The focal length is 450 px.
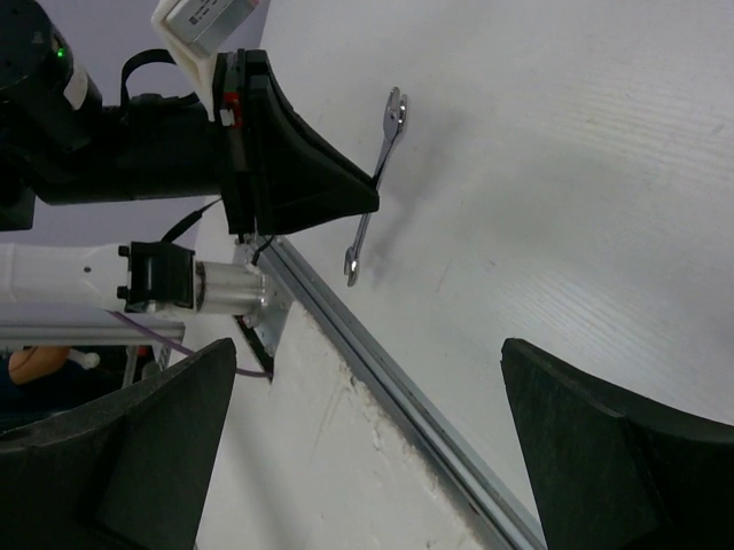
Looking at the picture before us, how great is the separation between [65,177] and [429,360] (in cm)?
26.2

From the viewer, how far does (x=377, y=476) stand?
374 mm

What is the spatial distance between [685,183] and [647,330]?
73 millimetres

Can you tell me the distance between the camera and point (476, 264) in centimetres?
31.4

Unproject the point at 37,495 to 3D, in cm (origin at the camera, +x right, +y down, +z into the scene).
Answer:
(-4.6, 3.0, 6.1)

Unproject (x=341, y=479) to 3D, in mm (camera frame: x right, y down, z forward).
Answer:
(-29, 187, 416)

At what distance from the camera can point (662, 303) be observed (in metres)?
0.219

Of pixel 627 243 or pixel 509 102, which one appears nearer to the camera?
pixel 627 243

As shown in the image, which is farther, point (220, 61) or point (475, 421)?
point (475, 421)

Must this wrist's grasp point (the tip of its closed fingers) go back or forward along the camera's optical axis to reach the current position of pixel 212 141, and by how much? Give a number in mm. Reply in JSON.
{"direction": "forward", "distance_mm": 96}

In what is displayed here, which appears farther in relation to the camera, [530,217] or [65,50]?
[530,217]

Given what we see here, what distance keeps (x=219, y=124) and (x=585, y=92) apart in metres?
0.207

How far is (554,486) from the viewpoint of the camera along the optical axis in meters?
0.107

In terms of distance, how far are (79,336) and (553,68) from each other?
809 millimetres

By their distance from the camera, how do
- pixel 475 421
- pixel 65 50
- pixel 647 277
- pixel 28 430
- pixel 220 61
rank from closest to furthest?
pixel 28 430 → pixel 65 50 → pixel 647 277 → pixel 220 61 → pixel 475 421

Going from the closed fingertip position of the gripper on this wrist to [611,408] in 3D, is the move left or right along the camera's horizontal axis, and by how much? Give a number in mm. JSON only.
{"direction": "right", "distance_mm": 47}

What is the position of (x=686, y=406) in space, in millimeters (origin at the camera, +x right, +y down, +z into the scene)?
(146, 60, 208)

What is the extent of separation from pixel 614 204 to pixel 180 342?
830mm

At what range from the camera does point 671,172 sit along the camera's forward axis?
0.220m

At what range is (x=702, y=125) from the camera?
0.211 meters

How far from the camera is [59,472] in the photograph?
6.5 centimetres

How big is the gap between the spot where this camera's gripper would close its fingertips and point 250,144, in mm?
158

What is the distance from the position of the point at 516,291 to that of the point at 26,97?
0.273m

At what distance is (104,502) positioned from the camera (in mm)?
76

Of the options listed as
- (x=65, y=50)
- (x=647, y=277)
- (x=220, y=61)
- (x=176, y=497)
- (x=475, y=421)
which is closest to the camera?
(x=176, y=497)

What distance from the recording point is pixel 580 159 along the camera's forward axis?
258 mm

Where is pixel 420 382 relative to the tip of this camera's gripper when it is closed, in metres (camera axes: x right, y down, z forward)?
(0.039, 0.058, 0.203)
